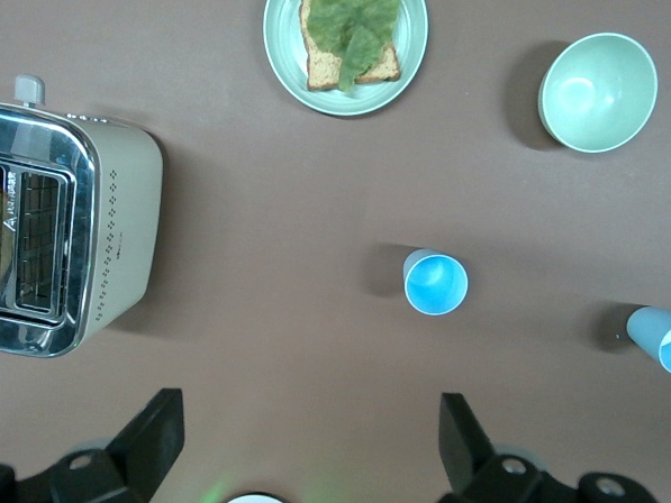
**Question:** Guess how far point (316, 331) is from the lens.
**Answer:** Approximately 63.4 cm.

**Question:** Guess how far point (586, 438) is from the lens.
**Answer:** Approximately 66.8 cm.

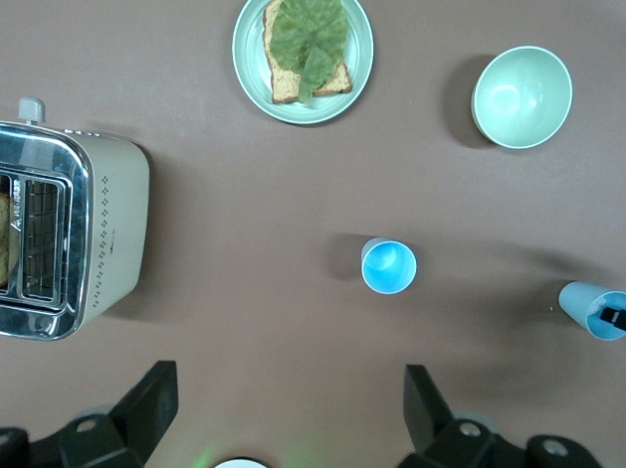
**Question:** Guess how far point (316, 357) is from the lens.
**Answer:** Approximately 65.6 cm.

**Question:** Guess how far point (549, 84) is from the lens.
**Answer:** Approximately 54.7 cm.

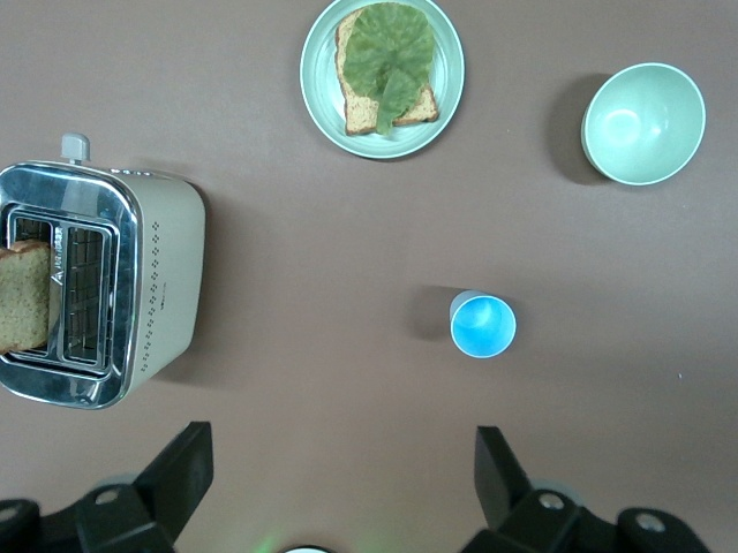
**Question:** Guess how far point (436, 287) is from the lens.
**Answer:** Approximately 61.0 cm.

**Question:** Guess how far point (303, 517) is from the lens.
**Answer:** Approximately 68.2 cm.

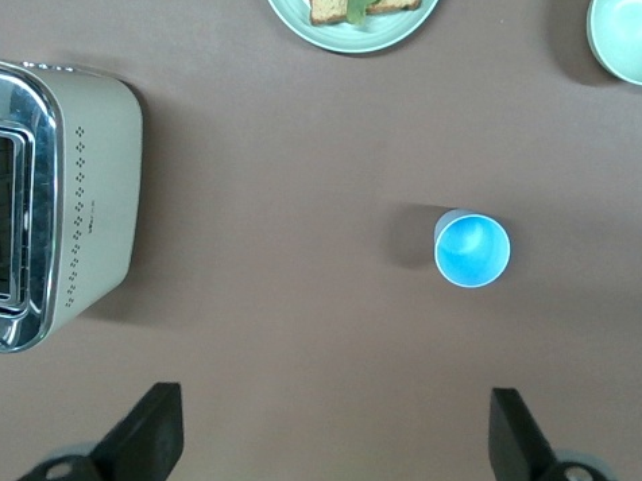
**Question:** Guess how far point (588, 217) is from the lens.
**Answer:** Approximately 58.4 cm.

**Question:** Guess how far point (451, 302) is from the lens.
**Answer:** Approximately 62.5 cm.

